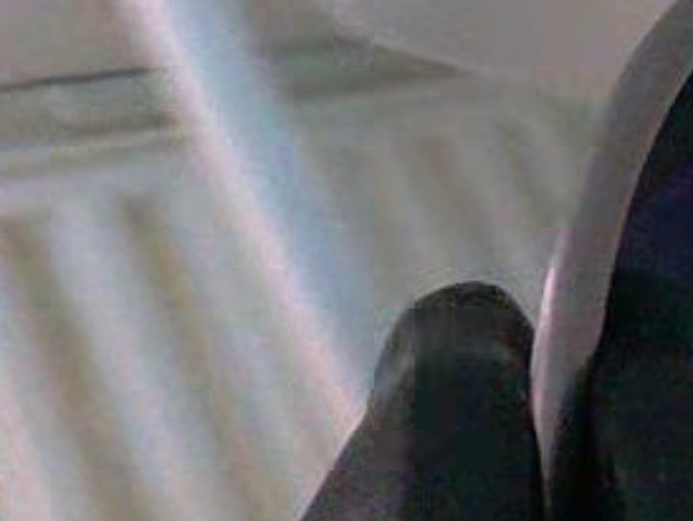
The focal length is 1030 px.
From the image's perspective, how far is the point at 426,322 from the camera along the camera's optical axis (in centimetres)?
7.7

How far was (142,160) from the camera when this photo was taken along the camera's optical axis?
0.964ft

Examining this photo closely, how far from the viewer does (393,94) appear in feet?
1.118

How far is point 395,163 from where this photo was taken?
0.327m

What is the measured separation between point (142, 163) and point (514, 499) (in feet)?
0.802

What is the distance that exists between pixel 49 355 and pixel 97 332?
0.042 feet

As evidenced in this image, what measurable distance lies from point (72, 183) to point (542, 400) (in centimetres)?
22.7

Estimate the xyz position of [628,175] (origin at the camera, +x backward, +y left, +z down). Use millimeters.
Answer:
(-85, -24, -7)

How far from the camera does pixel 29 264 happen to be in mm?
269

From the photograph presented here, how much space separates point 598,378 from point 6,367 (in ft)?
0.678

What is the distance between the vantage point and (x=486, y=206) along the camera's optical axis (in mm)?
332

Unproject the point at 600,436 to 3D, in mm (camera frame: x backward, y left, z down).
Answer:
(-69, -17, 12)

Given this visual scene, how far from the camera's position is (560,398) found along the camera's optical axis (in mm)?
76

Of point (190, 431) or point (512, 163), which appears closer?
point (190, 431)

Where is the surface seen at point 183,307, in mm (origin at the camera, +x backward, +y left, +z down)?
(-276, 42, 12)

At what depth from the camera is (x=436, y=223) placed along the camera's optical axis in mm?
320

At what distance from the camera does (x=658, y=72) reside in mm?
94

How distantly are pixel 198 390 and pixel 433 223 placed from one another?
0.311 ft
